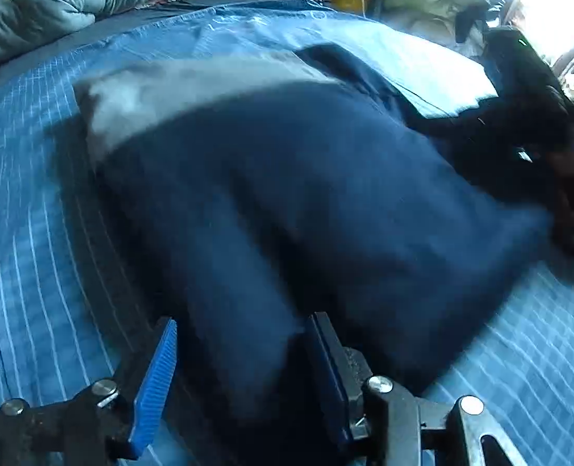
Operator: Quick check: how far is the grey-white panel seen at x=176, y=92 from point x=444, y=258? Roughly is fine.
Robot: 190 mm
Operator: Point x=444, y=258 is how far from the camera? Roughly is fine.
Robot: 131 mm
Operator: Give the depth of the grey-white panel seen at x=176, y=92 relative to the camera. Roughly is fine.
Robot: 196 mm
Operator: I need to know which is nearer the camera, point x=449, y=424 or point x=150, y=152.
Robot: point x=449, y=424
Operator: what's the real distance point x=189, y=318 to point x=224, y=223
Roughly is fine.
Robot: 44 mm
